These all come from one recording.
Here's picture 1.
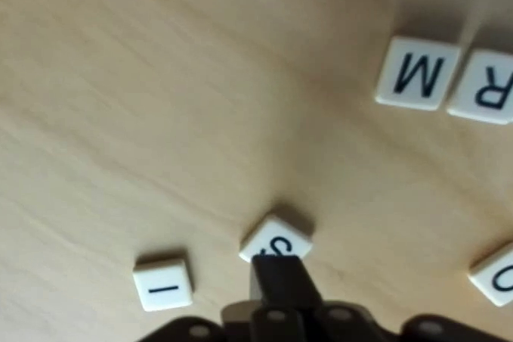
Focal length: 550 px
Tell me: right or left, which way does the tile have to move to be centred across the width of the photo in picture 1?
Left
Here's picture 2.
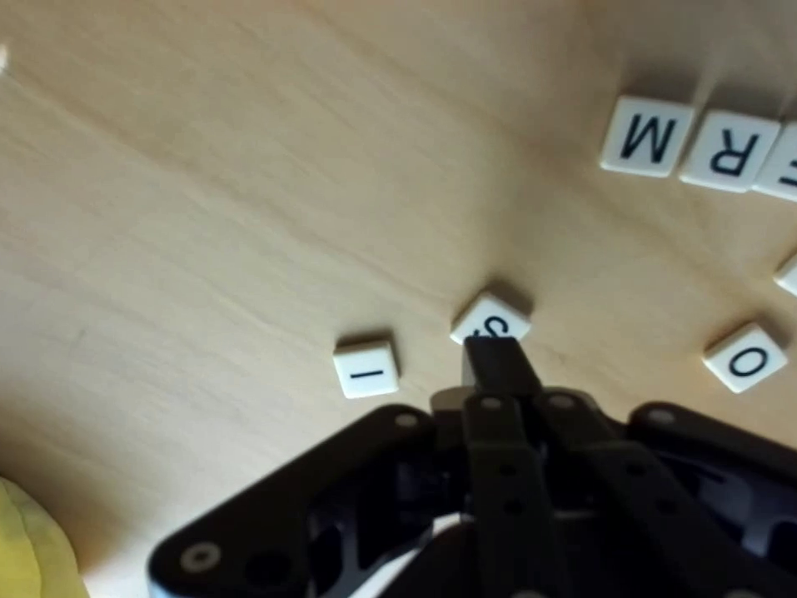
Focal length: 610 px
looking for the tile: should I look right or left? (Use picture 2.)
Right
